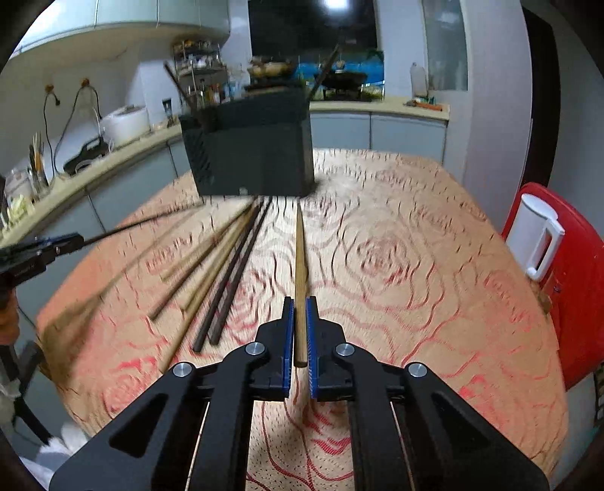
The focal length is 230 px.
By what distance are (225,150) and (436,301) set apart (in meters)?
0.345

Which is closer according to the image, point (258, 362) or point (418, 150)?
point (258, 362)

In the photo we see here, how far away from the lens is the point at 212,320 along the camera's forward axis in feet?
0.609

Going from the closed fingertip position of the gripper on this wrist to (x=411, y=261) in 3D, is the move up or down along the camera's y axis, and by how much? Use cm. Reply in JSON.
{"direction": "up", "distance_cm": 2.2}

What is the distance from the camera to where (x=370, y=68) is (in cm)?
116.7

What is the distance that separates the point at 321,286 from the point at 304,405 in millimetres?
108

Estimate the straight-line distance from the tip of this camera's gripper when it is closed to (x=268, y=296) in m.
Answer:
0.081

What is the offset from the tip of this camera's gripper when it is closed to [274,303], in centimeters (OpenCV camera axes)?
(-2.3, 1.2, 6.9)

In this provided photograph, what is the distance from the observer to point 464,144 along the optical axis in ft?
2.220

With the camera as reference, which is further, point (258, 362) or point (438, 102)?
point (438, 102)

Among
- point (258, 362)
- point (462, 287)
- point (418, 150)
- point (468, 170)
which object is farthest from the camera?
point (418, 150)

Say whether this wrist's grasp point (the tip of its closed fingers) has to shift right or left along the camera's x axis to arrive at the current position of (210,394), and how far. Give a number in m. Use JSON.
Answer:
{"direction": "left", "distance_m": 0.029}

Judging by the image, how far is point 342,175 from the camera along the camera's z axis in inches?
16.52

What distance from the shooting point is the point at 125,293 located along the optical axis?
0.214 m

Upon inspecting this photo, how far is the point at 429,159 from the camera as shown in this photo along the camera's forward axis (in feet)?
1.623

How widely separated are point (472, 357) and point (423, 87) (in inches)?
62.37

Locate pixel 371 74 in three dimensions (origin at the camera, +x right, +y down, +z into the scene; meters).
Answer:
(0.484, -1.166, 1.196)

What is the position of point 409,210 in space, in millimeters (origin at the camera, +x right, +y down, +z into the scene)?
(158, -54, 305)

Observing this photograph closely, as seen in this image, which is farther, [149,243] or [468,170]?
[468,170]

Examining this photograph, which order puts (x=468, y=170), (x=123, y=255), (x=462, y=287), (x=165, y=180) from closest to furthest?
(x=462, y=287)
(x=123, y=255)
(x=468, y=170)
(x=165, y=180)

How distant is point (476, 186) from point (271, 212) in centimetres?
88.6

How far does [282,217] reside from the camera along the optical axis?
12.27 inches

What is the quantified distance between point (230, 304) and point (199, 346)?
0.050m

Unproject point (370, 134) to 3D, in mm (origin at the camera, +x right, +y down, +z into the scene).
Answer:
(341, -550, 998)

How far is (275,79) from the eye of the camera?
1086 millimetres

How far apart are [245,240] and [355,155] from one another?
1.267ft

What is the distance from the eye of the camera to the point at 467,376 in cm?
11.9
